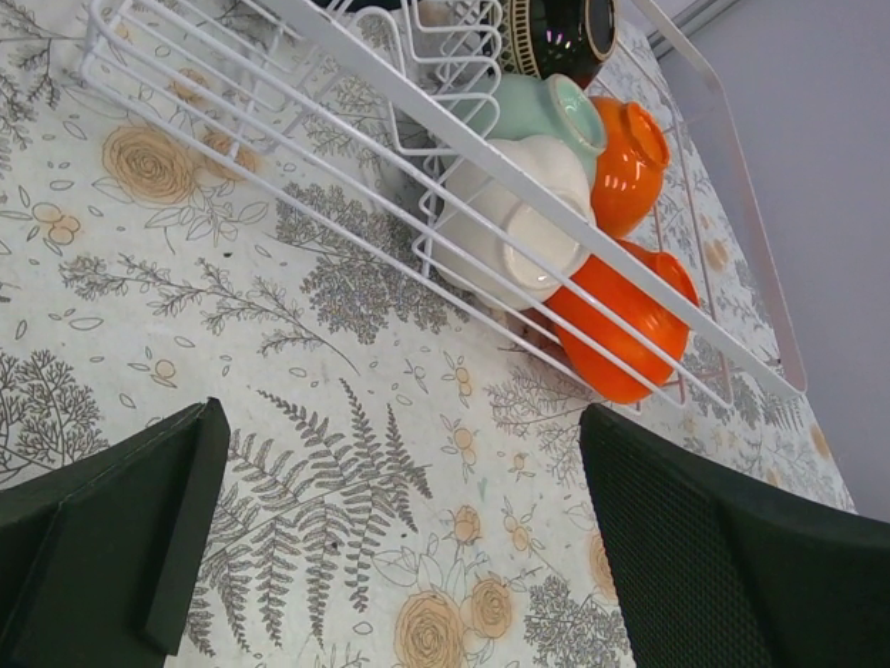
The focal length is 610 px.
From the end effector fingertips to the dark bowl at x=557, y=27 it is 33.4 centimeters.
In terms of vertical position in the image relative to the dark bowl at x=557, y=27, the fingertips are further down.
